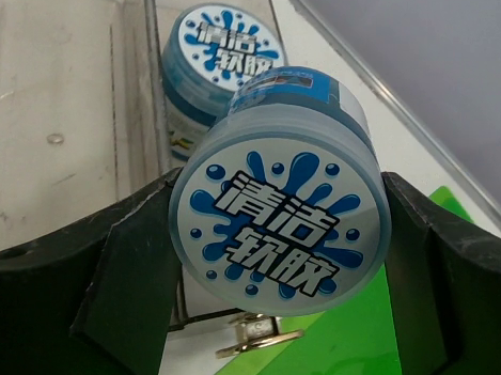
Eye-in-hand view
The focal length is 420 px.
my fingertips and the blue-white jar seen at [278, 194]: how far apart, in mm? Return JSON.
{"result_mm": 37}
